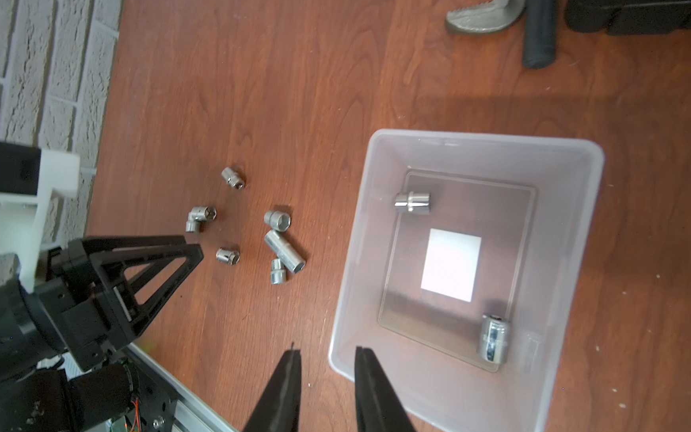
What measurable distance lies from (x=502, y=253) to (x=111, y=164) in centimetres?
60.2

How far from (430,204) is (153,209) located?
0.40 meters

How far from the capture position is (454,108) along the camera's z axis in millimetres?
218

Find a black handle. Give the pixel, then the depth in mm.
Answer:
(541, 31), 188 mm

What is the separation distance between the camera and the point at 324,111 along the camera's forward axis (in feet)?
0.88

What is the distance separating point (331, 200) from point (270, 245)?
7.6 centimetres

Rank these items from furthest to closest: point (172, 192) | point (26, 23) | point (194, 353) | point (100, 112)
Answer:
1. point (100, 112)
2. point (26, 23)
3. point (172, 192)
4. point (194, 353)

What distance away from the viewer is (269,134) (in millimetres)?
302

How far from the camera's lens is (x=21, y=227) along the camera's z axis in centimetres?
17.1

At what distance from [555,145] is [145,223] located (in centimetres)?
48.8

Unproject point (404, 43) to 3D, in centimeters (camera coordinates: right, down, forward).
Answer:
(5.2, -14.3, 24.0)

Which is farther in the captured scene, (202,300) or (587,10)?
(202,300)

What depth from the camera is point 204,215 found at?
1.036ft

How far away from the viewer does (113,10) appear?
0.53 metres

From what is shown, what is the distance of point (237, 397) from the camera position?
292 millimetres

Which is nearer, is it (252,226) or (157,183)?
(252,226)

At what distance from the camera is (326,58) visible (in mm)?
273

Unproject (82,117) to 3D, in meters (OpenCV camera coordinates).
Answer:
(-0.534, -0.187, 0.507)

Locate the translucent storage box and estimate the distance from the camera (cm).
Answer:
(572, 154), 13.3 cm
